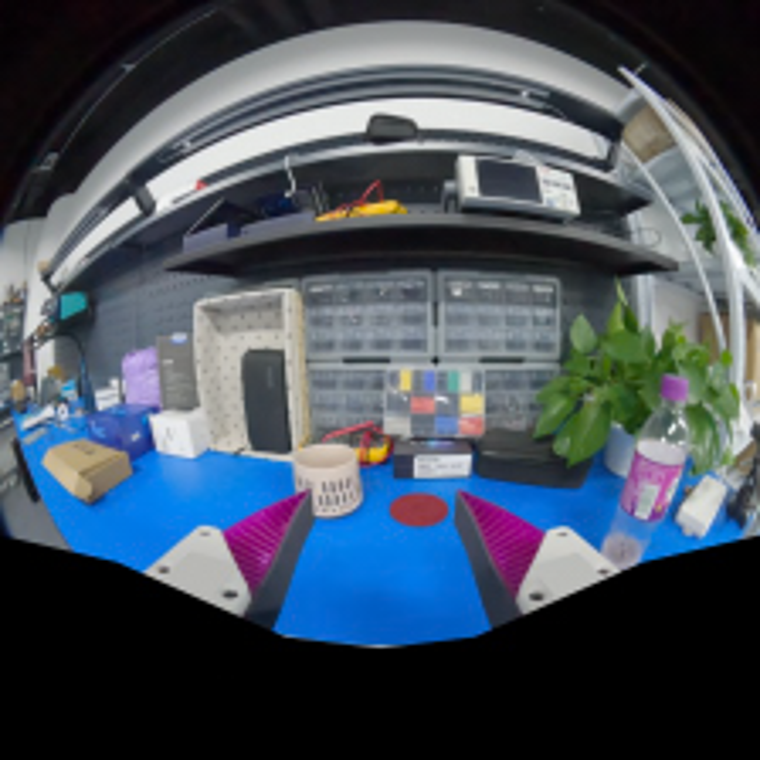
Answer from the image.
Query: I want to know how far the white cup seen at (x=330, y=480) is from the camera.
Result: That's 0.37 meters.
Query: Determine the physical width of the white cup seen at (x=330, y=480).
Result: Maybe 0.09 meters.
